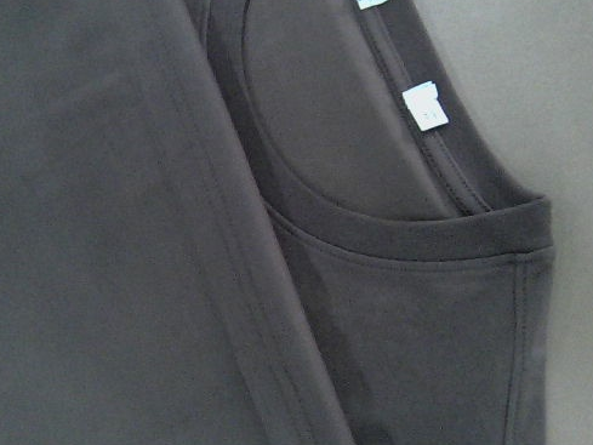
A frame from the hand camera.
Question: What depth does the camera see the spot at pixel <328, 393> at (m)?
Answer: 0.230 meters

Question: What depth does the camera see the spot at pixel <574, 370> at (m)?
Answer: 0.216 meters

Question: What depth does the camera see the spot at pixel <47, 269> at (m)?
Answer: 0.263 meters

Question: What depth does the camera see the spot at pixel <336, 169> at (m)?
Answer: 0.239 meters

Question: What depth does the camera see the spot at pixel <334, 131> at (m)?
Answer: 0.240 meters

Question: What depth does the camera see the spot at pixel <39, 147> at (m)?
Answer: 0.268 meters

